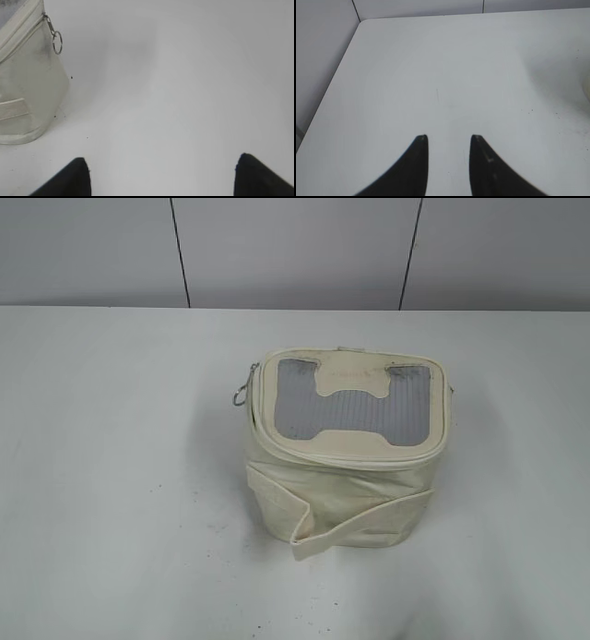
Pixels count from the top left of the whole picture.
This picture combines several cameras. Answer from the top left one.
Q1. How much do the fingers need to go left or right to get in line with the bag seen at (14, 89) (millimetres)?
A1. 155 millimetres left

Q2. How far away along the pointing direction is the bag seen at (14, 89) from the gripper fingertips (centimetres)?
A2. 19.5 centimetres

